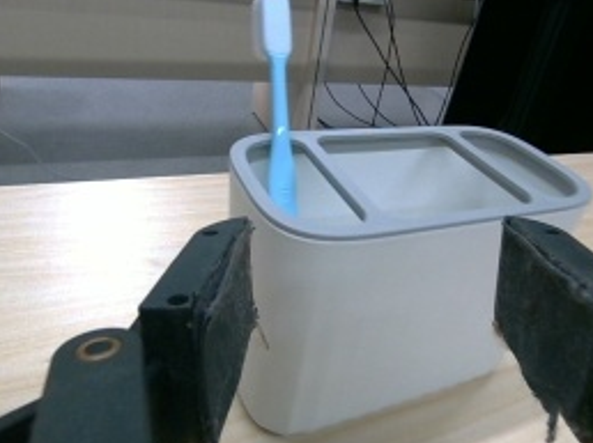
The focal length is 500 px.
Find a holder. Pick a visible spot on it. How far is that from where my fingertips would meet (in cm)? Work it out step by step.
Where the fingertips would meet: pixel (379, 251), depth ≈ 11.4 cm
Holder: pixel (368, 313), depth ≈ 18.2 cm
Ahead = object depth − fingertip depth = 18.2 − 11.4 = 6.8 cm
Right of the fingertips ≈ 0.2 cm
Down from the fingertips ≈ 2.7 cm
Distance = √(ahead² + right² + down²) = √(6.8² + 0.2² + 2.7²) = 7.3 cm
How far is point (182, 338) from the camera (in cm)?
6.9
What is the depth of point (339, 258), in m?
0.159
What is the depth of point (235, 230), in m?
0.097
